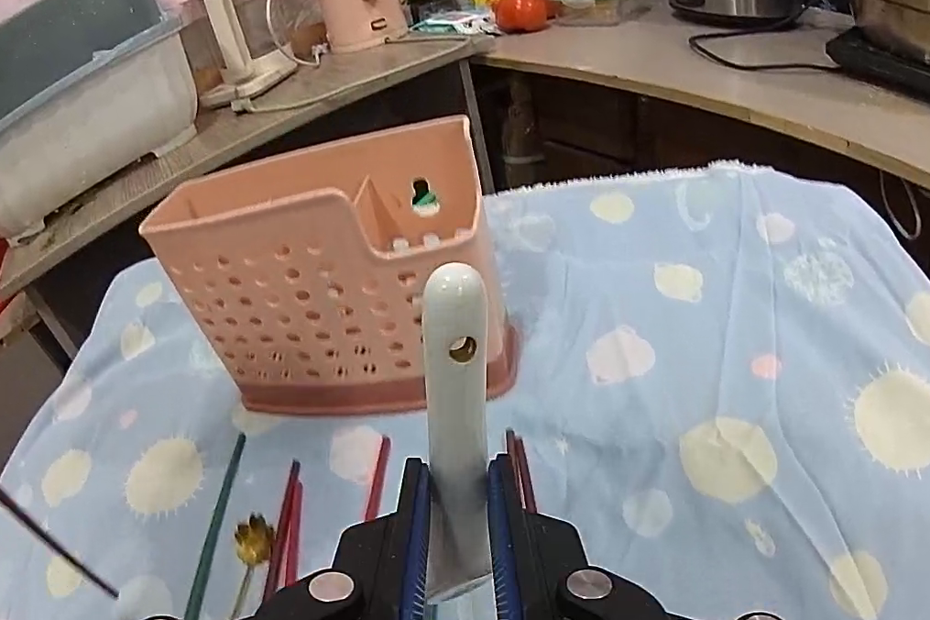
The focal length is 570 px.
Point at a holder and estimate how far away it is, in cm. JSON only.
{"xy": [320, 290], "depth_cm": 28.7}
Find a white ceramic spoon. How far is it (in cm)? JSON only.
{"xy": [457, 363], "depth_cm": 10.5}
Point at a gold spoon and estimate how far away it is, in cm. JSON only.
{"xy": [251, 537], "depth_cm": 28.0}
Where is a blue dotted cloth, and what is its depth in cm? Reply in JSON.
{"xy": [778, 455], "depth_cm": 24.9}
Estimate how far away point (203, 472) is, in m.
0.334
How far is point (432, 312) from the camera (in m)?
0.102
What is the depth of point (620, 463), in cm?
27.2
